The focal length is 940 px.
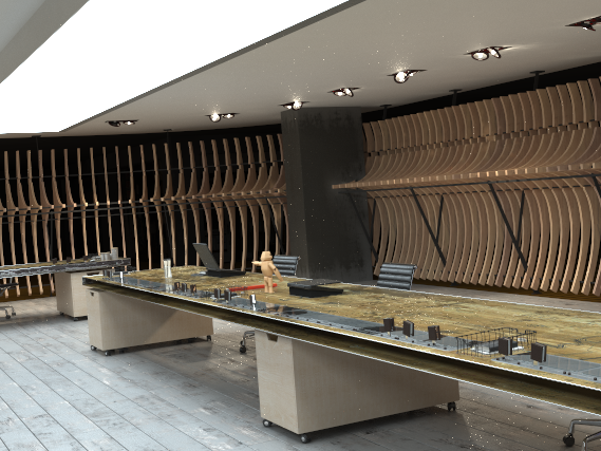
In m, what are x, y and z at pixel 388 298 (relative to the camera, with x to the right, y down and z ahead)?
(0.55, 0.46, 5.89)

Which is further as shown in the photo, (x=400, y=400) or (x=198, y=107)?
(x=198, y=107)

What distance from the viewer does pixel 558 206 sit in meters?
11.0

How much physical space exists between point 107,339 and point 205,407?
9.68ft

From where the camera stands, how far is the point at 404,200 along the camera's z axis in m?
14.1

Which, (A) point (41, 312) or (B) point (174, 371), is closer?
(B) point (174, 371)

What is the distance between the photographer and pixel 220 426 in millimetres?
6092

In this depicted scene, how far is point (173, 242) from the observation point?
55.5 feet

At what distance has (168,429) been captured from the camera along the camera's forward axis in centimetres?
613

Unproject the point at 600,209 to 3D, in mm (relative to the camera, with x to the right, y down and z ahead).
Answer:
(3442, -180, 10504)

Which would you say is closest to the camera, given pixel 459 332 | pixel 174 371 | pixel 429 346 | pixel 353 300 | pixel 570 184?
pixel 429 346

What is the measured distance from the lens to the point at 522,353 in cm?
366

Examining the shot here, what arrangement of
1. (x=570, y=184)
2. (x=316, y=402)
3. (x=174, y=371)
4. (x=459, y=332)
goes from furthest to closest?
(x=570, y=184) → (x=174, y=371) → (x=316, y=402) → (x=459, y=332)

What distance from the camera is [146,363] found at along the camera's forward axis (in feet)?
28.6

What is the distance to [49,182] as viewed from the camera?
32425mm

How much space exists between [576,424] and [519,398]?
1188 millimetres

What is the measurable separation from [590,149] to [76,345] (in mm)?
6000

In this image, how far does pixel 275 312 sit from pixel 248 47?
2175mm

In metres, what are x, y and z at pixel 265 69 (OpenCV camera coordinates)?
(-0.36, -1.64, 9.85)

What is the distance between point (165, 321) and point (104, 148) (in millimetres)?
14530

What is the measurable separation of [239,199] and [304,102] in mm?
2851

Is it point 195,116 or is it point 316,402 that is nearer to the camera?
point 316,402

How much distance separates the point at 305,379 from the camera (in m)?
5.48
